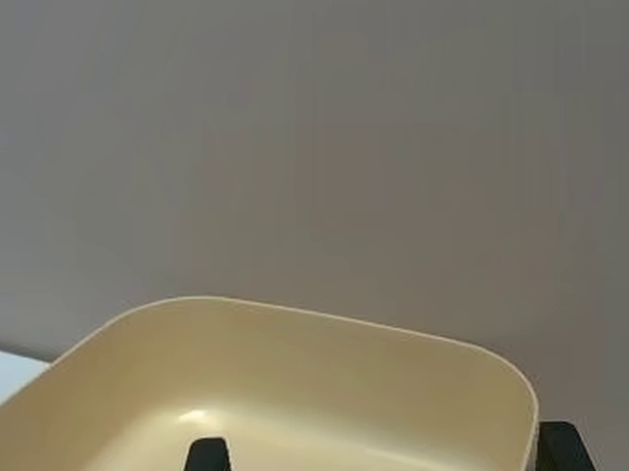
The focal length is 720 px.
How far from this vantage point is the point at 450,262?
1.192 ft

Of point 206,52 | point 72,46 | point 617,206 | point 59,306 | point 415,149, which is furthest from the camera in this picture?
point 59,306

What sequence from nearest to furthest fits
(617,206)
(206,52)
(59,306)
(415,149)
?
1. (617,206)
2. (415,149)
3. (206,52)
4. (59,306)

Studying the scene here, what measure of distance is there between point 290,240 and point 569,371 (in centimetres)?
16.4

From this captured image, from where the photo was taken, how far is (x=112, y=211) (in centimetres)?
44.1

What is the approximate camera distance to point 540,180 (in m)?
0.326

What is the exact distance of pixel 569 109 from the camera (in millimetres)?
308

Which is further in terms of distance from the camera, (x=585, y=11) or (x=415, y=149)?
(x=415, y=149)

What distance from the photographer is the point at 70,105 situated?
41.9 centimetres

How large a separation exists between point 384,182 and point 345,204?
0.084ft

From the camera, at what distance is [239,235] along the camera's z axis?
411 millimetres

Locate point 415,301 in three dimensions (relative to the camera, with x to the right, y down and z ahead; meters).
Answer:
(0.054, 0.035, 0.382)

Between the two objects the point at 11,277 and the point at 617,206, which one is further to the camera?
the point at 11,277

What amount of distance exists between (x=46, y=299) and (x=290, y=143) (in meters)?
0.231

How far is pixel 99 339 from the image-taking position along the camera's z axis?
0.411 metres

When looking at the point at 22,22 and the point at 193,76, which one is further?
the point at 22,22

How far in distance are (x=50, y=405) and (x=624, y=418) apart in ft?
0.992

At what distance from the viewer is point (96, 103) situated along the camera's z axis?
0.411 metres

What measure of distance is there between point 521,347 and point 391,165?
0.382ft

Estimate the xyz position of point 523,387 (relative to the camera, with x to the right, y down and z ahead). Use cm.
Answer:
(10.3, 7.5, 34.3)

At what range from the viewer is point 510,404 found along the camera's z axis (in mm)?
353

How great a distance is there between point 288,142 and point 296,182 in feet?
0.071

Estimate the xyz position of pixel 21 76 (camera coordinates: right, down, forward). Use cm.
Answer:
(-16.3, -8.8, 42.4)
